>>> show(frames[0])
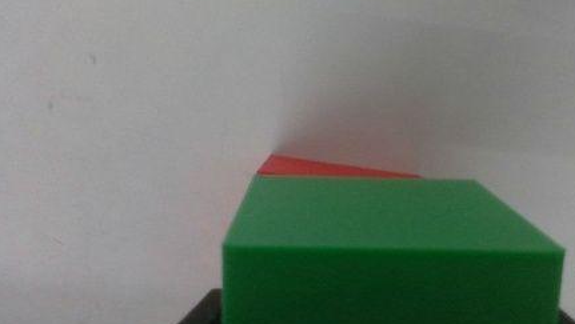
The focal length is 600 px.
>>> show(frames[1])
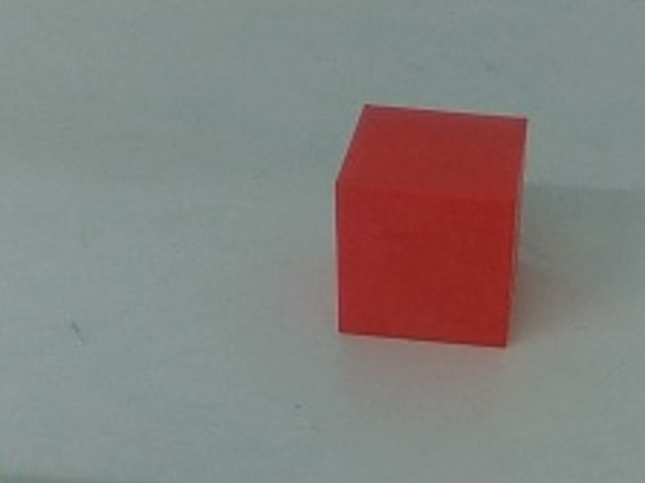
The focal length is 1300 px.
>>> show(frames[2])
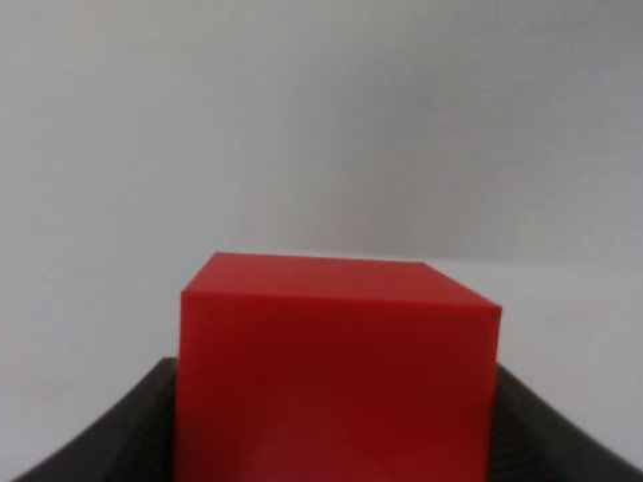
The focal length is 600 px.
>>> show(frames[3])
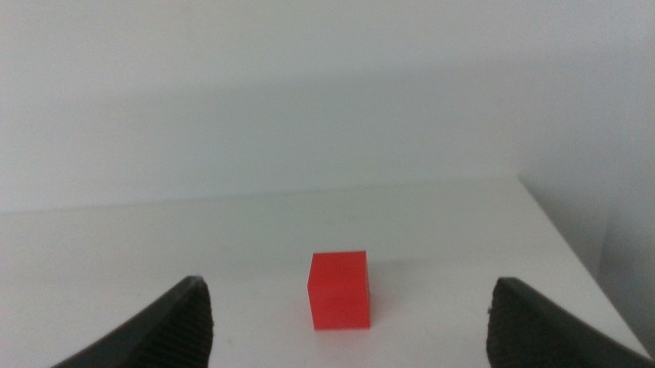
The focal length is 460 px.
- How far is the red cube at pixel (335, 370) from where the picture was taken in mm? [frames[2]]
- 96 mm
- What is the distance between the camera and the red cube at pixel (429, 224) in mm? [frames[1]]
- 358 mm
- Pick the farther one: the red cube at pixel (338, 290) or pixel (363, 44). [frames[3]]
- Pixel (363, 44)
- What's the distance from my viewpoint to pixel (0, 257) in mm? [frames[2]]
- 186 mm
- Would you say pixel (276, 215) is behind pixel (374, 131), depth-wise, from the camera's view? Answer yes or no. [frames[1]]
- Yes
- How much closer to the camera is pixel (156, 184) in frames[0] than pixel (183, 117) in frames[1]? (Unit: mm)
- 316 mm
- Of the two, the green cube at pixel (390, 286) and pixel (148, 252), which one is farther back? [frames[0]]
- Pixel (148, 252)
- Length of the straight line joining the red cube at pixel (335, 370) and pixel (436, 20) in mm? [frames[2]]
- 136 mm
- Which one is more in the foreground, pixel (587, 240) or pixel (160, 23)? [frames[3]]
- Pixel (160, 23)
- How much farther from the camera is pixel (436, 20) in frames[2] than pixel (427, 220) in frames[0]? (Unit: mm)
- 69 mm
